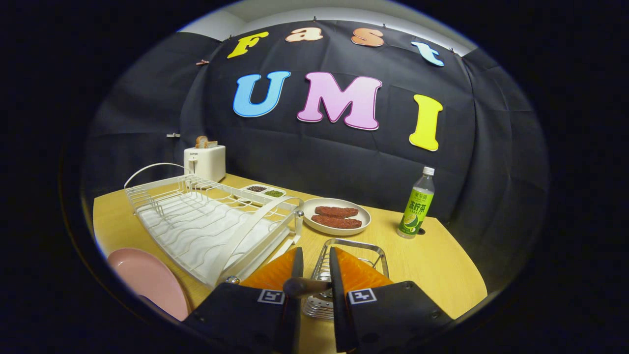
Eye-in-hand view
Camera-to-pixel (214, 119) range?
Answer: ~73.2 cm.
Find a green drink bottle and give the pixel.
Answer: (416, 204)
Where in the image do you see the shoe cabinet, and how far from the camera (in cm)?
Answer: Not in view.
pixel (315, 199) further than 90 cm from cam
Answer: No.
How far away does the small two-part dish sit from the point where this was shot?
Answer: ~58.4 cm.
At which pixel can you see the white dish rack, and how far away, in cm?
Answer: (206, 224), 28.9 cm
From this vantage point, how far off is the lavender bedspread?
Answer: No lavender bedspread in this image.
